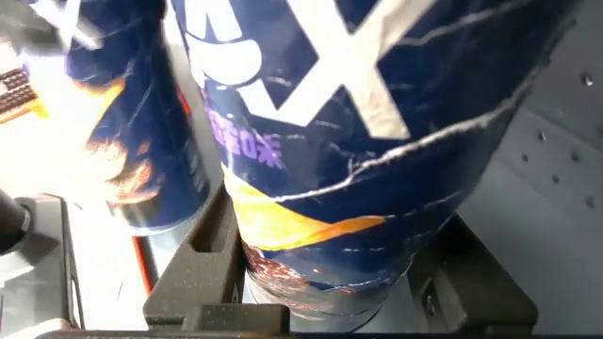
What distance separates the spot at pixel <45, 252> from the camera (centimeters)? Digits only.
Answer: 39.7
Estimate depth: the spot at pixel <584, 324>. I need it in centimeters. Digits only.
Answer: 19.1
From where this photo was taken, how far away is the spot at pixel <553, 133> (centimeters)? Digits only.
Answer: 21.7
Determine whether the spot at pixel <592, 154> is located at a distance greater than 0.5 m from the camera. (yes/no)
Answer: No.
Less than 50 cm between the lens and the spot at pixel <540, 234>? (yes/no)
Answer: Yes.
